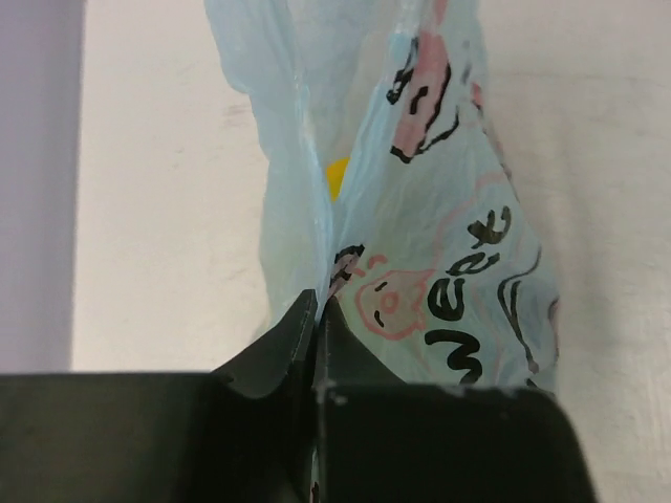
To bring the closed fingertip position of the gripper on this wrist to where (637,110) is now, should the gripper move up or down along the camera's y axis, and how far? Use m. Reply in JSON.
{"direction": "up", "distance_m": 0.115}

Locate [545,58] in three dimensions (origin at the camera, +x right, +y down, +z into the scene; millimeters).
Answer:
(157, -146, 301)

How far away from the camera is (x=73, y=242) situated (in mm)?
512

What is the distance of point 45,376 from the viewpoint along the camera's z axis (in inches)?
1.32

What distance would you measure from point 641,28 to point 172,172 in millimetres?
427

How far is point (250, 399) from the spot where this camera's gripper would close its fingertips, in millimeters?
108

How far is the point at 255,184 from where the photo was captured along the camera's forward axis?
401 millimetres

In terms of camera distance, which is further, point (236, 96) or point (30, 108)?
point (30, 108)

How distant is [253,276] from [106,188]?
0.245 metres

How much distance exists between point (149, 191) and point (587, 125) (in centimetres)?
42.4

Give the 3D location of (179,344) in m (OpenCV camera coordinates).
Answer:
(-0.157, 0.090, 0.419)

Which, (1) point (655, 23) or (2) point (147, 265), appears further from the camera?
(2) point (147, 265)

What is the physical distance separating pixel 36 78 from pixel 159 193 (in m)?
0.248

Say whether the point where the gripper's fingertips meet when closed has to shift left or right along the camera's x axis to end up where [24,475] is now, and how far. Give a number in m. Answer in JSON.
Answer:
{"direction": "left", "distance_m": 0.017}

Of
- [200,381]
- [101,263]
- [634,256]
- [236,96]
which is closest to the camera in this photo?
[200,381]

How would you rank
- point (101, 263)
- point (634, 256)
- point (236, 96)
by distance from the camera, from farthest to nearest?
point (101, 263)
point (236, 96)
point (634, 256)

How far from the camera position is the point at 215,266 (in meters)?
0.410

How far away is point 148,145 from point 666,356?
1.671ft

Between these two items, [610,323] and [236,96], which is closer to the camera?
[610,323]

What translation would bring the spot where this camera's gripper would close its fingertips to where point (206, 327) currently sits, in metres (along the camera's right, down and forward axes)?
(-0.121, 0.053, 0.258)

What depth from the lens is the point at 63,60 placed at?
0.547 meters

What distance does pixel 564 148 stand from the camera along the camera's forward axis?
290 mm

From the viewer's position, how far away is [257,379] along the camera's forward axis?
0.241 feet

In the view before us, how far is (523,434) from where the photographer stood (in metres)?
0.030

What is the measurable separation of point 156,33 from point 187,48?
0.200 feet

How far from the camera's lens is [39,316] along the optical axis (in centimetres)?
48.9

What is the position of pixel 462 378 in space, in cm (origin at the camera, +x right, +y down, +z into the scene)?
(5.3, 5.0, 16.8)
